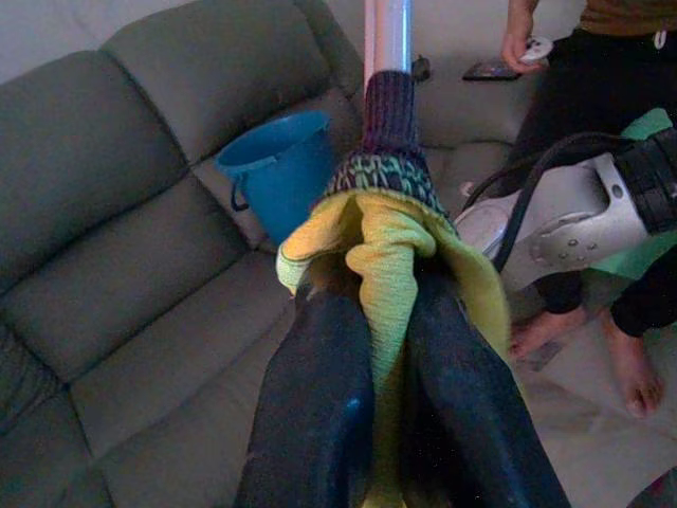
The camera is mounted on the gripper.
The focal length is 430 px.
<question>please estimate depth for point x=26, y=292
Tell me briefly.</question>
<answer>90.0 cm from the camera.</answer>
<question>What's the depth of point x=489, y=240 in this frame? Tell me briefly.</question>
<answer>It's 27.1 cm away.</answer>
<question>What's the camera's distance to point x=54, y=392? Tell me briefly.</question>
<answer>About 88.4 cm from the camera.</answer>
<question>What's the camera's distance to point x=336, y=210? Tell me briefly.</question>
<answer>Somewhere near 8.0 cm.</answer>
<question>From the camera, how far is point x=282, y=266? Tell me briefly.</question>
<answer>Around 9.3 cm.</answer>
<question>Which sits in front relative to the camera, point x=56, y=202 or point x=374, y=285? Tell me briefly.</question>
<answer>Should be point x=374, y=285.</answer>
